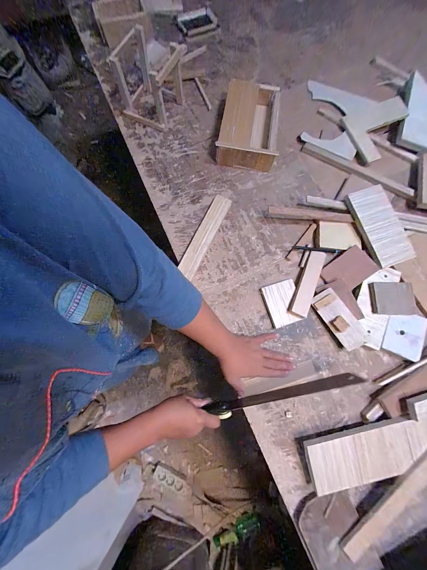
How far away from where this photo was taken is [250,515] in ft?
3.021

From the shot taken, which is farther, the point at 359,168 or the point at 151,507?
the point at 151,507

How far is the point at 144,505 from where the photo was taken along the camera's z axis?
0.947 metres

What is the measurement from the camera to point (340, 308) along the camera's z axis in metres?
0.440

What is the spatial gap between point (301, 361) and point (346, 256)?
262 millimetres

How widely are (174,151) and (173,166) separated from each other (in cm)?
4.6

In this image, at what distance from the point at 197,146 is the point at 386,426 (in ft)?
2.510

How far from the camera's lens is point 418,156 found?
53.3cm

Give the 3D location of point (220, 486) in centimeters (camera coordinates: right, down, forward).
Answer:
(3.1, 95.2, 97.1)

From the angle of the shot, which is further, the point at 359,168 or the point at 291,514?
the point at 359,168

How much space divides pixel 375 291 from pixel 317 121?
18.82 inches

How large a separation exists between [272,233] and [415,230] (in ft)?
1.105

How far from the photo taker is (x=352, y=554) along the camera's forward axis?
0.357 meters

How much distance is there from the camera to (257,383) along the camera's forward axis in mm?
434

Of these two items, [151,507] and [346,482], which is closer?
[346,482]

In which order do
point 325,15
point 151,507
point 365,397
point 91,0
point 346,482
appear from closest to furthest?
point 346,482 < point 365,397 < point 325,15 < point 91,0 < point 151,507

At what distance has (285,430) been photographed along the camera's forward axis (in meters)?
0.418

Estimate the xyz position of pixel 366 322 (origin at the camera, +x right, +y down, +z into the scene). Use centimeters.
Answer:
(32.9, 8.0, 43.9)

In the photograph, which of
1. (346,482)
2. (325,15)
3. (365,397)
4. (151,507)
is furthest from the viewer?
(151,507)

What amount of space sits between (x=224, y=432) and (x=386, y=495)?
796mm

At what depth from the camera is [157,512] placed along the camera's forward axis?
936mm

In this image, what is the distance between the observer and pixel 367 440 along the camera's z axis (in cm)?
38.7

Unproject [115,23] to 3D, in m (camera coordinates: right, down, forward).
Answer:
(-0.267, -0.716, 0.562)
